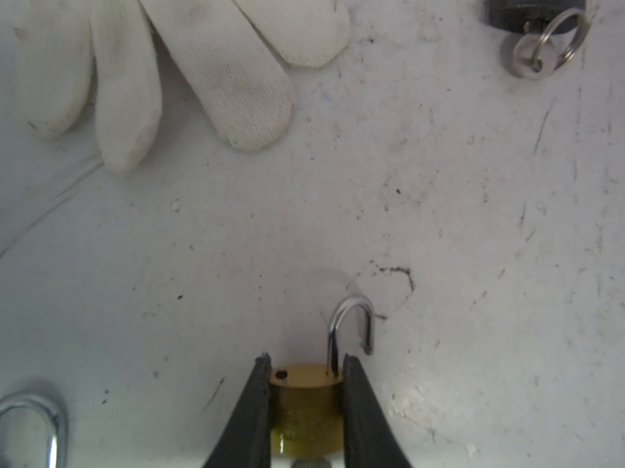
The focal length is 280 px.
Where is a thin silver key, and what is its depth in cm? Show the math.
Location: (536, 70)
Edges: (513, 50), (557, 64)
Size in pixels = √((557 - 513)² + (64 - 50)²) = 46 px
Real size ≈ 1.7 cm
Depth = focal length · real size / size in pixels = 280 · 1.7 / 46 = 10.3 cm
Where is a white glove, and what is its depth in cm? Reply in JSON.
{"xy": [78, 11], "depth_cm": 10.1}
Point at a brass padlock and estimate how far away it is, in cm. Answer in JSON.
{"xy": [306, 388], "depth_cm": 7.6}
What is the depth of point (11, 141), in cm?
10.7
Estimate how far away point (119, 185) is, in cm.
10.6
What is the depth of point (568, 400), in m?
0.102
